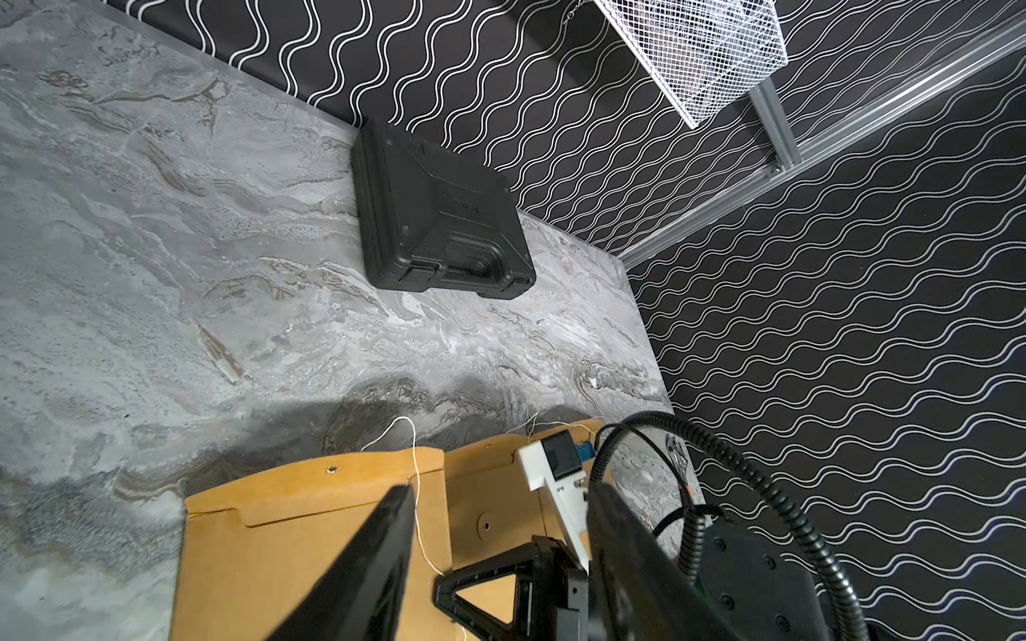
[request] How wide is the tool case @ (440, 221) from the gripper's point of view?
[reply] about 22.4 cm
